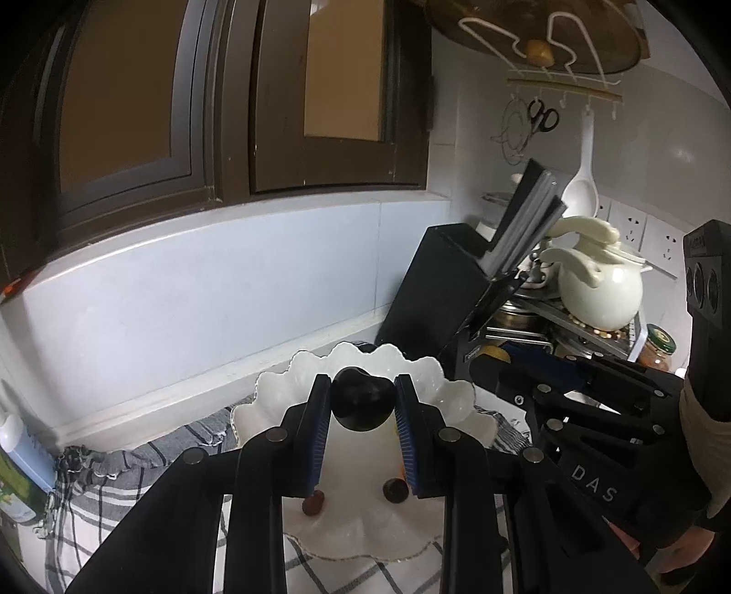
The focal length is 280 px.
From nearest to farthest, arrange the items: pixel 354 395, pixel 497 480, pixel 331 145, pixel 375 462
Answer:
pixel 497 480, pixel 354 395, pixel 375 462, pixel 331 145

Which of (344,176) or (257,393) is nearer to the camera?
(257,393)

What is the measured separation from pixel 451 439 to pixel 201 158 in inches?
17.92

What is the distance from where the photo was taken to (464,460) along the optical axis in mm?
66

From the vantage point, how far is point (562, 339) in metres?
0.381

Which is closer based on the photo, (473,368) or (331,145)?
(473,368)

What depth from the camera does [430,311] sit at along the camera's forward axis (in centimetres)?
36.0

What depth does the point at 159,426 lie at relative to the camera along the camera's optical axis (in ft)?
0.930

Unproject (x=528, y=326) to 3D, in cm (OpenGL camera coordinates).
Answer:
(29.2, -2.7, -43.3)

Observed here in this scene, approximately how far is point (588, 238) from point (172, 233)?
0.528 meters

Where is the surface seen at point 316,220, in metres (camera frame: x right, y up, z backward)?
(-0.059, 0.117, -0.347)

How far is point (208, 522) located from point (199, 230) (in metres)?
0.287

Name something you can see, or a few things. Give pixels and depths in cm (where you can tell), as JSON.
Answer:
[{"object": "cream ceramic kettle", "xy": [599, 288]}, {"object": "white scalloped porcelain bowl", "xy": [439, 398], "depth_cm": 33.9}, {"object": "grey-and-white checked cloth", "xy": [92, 494]}]

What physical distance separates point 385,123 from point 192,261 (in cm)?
40.6

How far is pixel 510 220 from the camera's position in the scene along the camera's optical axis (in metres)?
0.237

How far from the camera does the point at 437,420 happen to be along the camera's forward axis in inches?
3.50

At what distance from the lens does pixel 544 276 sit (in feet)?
1.320

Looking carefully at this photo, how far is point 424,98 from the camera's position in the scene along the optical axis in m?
0.426
